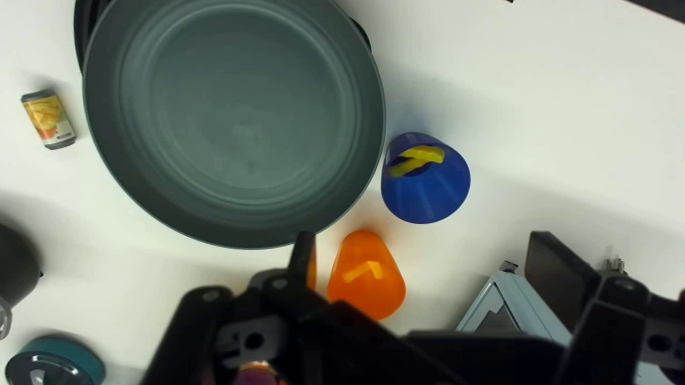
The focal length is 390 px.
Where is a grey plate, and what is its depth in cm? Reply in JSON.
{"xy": [234, 90], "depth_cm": 36.6}
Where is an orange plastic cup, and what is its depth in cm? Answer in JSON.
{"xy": [367, 281], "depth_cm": 41.3}
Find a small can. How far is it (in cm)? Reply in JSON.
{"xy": [46, 113], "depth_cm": 36.8}
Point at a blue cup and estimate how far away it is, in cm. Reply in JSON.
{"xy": [426, 175], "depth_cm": 40.6}
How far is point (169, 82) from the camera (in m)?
0.360
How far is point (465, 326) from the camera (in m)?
0.459
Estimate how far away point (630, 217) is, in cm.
44.1
